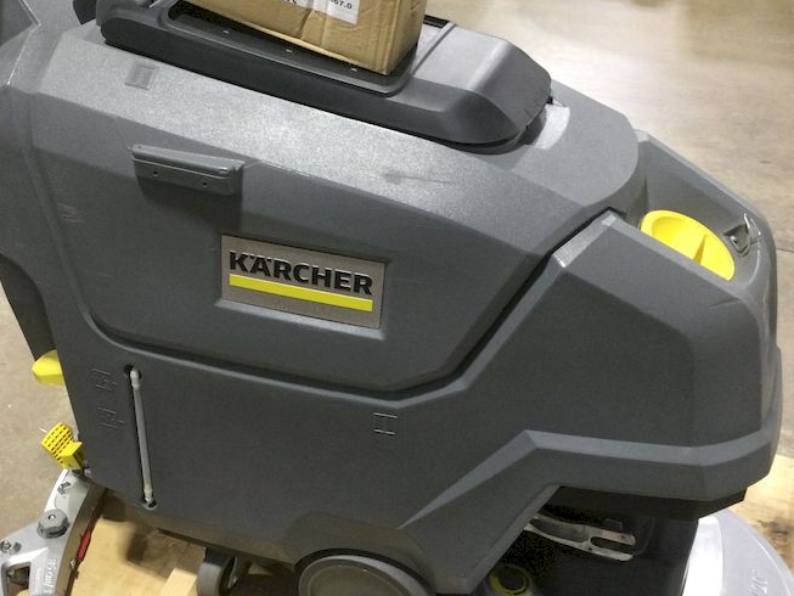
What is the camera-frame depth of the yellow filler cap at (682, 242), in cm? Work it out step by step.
Edge pixels: (643, 216), (735, 269)
Physical size parallel to the image plane ≈ 12.0 cm
Apparent size = √((735 − 643)² + (269 − 216)²) = 106 px
Focal length ≈ 1090 px
Depth = focal length × physical size ÷ apparent size = 1090 × 12.0 ÷ 106 = 123.4 cm
